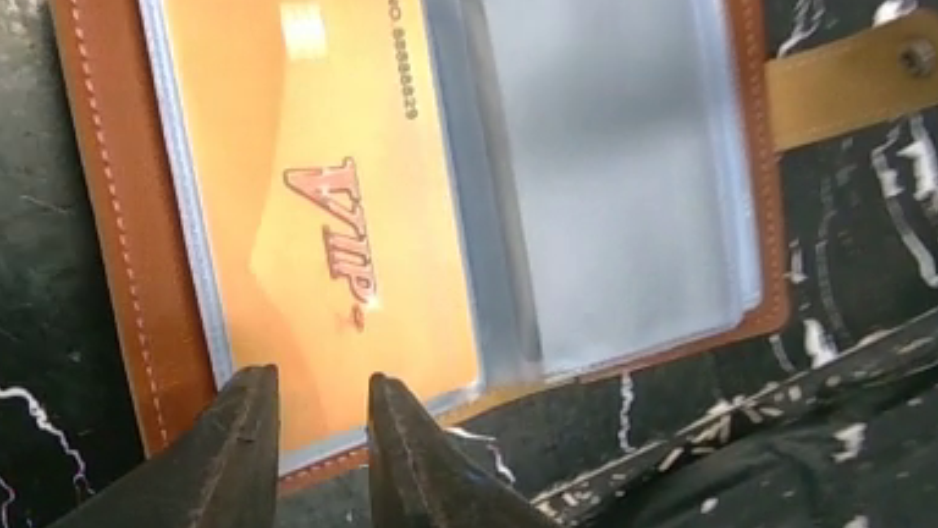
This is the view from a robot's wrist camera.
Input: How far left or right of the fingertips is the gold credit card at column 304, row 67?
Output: 0.003 metres to the left
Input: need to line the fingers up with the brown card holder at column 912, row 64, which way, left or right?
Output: right
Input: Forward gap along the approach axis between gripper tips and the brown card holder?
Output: about 0.113 metres
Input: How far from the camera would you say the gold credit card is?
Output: about 0.175 metres
